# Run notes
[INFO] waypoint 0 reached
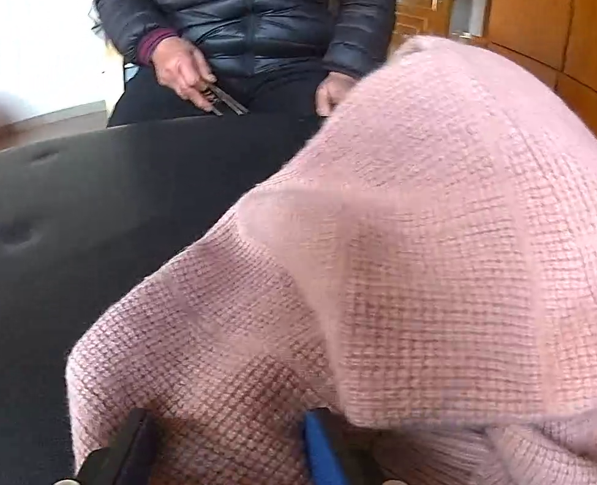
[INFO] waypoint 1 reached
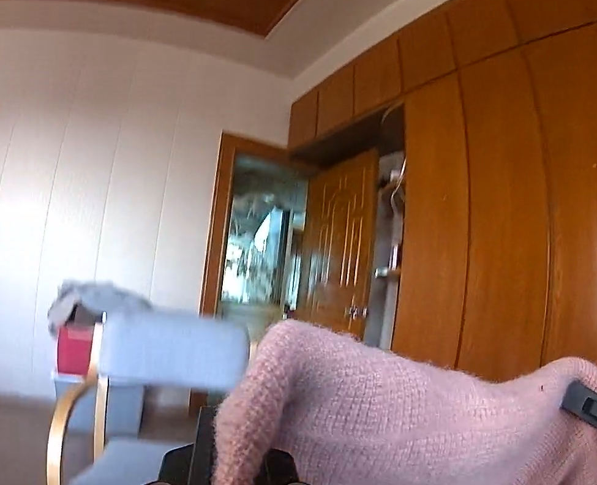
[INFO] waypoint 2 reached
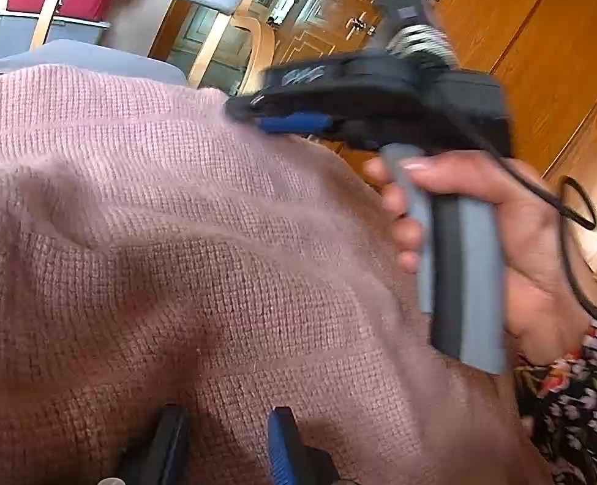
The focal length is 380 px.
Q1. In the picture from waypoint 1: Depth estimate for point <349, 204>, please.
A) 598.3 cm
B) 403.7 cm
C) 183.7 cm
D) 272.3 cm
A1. D)

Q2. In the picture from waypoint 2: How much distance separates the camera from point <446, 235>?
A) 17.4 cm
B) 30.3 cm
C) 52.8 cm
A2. A)

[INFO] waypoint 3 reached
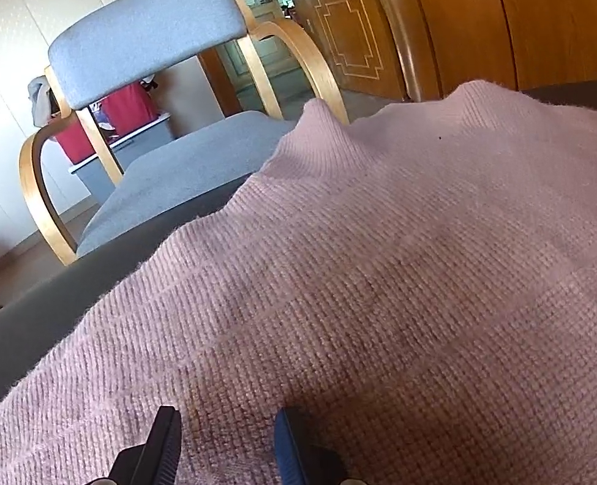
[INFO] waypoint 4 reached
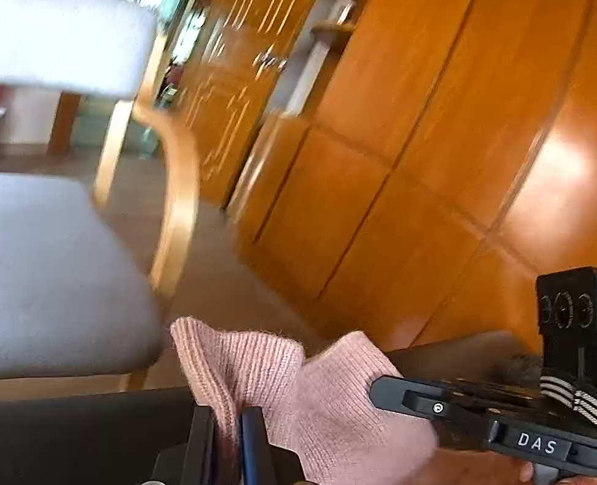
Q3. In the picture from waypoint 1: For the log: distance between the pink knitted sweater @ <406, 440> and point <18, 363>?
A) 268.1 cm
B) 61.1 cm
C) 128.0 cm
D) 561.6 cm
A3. A)

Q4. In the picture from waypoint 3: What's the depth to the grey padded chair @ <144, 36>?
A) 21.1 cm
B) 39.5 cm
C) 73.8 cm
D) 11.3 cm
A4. C)

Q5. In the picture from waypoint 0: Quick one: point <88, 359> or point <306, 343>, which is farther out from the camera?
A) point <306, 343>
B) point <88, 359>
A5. A)

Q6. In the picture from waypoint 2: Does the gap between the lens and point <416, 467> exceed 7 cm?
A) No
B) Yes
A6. B)

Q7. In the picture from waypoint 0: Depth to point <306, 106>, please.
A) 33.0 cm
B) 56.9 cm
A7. B)

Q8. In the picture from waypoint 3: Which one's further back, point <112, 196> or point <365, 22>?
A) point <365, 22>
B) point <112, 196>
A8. A)

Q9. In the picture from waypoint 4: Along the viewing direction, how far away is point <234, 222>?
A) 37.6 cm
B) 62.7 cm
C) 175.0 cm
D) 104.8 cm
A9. C)

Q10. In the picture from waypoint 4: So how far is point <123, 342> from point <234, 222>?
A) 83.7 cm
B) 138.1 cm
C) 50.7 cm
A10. B)

